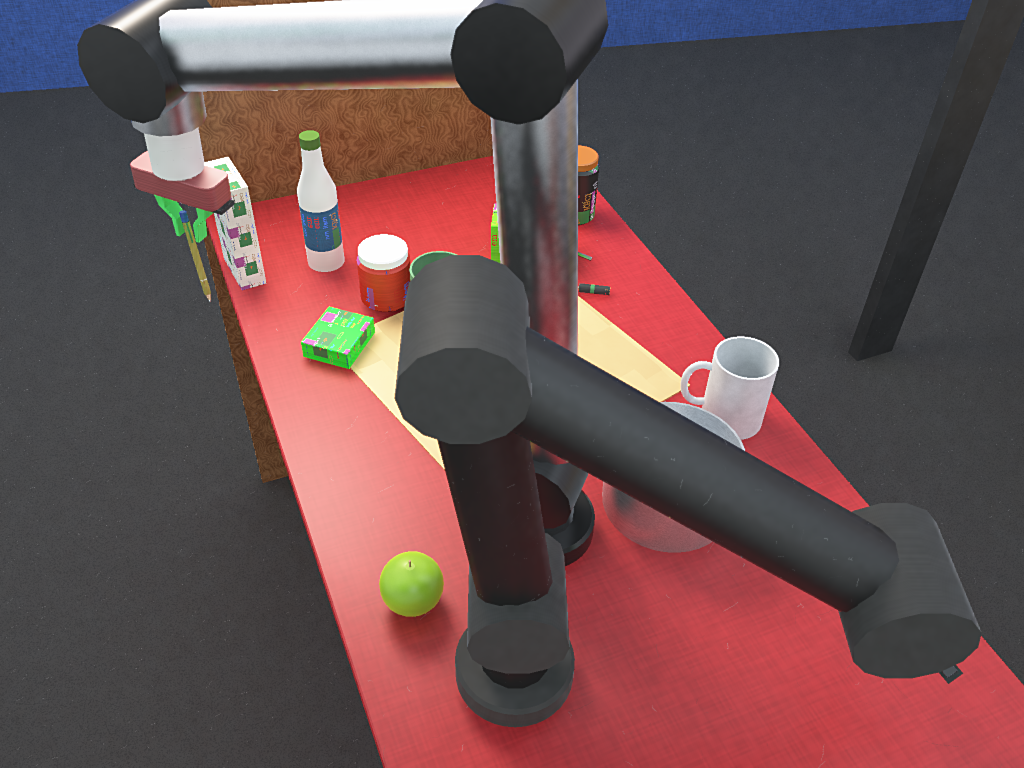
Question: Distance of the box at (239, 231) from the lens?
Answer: about 1.5 meters

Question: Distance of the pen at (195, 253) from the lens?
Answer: about 1.1 meters

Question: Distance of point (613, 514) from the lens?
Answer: about 1.2 meters

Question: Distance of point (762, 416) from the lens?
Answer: about 1.3 meters

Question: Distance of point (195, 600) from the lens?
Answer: about 2.0 meters

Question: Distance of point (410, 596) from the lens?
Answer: about 1.1 meters

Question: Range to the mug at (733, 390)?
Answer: about 1.3 meters

